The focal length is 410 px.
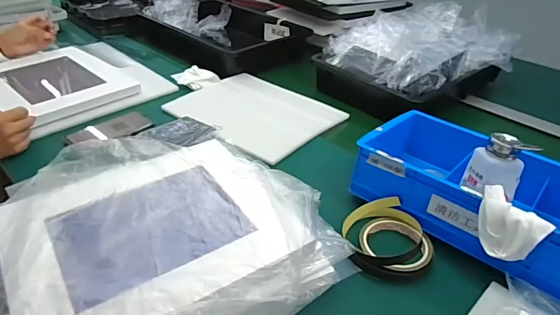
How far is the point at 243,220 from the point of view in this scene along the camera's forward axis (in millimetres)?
497

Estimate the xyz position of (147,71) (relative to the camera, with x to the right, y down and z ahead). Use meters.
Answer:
(-0.297, -0.193, 0.931)

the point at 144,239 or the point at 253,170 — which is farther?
the point at 253,170

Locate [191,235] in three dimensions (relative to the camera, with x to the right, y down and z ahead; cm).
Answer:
(-10.2, 9.0, 47.6)

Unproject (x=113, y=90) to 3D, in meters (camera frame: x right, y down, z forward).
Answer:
(-0.347, -0.139, 0.865)

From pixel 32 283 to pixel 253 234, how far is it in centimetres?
22.6

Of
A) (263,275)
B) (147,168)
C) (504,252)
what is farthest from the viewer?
(147,168)

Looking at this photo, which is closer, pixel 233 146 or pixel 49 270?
pixel 49 270

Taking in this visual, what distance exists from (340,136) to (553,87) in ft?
3.829

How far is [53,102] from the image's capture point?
800mm

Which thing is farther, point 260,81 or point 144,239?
point 260,81

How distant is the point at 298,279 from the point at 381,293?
0.121 m

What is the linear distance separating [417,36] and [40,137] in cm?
82.5

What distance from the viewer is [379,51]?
89.1 cm

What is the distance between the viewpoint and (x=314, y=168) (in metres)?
0.714

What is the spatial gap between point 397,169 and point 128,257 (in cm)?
35.5

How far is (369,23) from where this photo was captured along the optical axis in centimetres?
96.3

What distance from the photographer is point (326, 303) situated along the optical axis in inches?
18.88

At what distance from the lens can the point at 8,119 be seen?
0.675 m

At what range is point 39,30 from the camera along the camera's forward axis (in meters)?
0.986

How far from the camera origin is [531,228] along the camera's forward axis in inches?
18.16

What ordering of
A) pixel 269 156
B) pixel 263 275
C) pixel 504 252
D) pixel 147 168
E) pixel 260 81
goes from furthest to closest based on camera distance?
pixel 260 81, pixel 269 156, pixel 147 168, pixel 504 252, pixel 263 275

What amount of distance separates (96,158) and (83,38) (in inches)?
32.03
